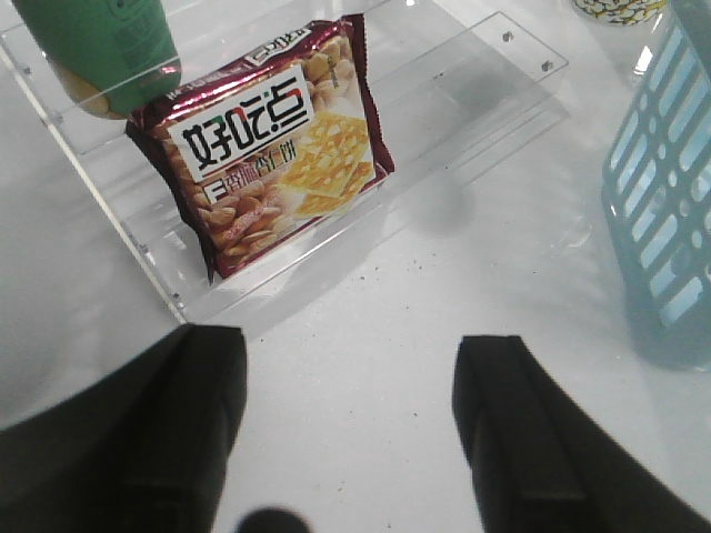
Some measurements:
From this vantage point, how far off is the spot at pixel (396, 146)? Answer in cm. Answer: It's roughly 43.0 centimeters from the lens.
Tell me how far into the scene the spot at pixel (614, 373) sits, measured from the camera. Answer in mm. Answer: 341 millimeters.
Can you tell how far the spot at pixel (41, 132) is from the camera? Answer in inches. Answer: Roughly 17.1 inches from the viewpoint.
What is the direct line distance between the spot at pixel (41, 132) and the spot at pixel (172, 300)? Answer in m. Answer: Close to 0.199 meters.
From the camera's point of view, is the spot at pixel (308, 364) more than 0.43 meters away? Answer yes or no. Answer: No.
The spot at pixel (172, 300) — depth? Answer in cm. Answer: 35.1 centimeters, roughly.
